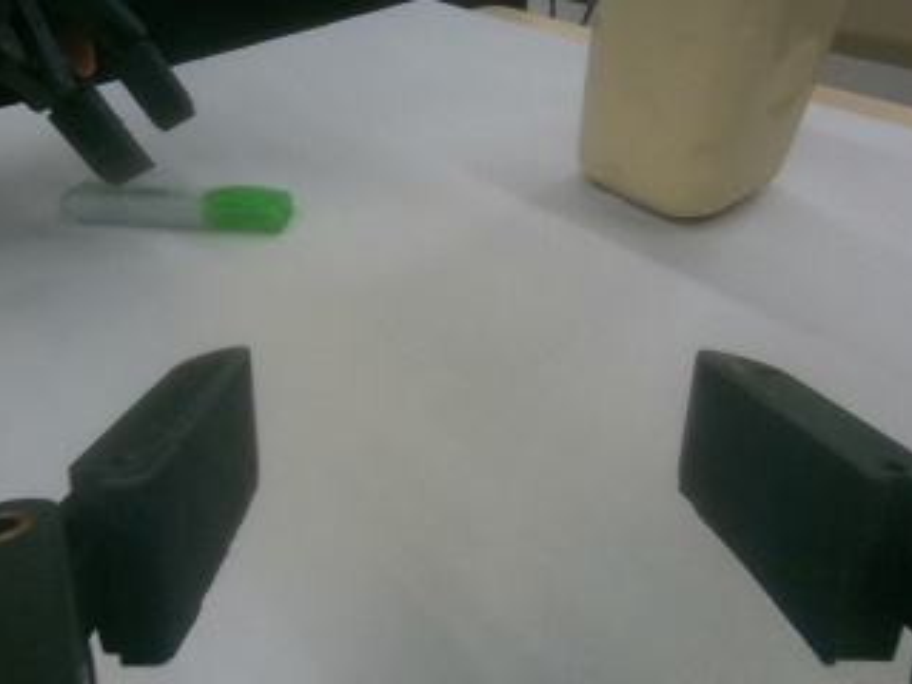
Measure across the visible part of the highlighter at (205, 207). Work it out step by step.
Actual size ~ 12.1 cm
Opposite edges: (64, 199), (292, 212)
Apparent size = sqrt((292 - 64)**2 + (212 - 199)**2) = 228 px
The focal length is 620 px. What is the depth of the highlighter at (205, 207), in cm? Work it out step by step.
Distance = focal length * actual size / apparent size = 620 * 12.1 / 228 = 32.9 cm
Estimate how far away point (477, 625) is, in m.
0.162
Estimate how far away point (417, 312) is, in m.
0.258
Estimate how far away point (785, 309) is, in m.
0.252
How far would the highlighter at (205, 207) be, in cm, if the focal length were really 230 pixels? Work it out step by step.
Distance = focal length * actual size / apparent size = 230 * 12.1 / 228 = 12.2 cm
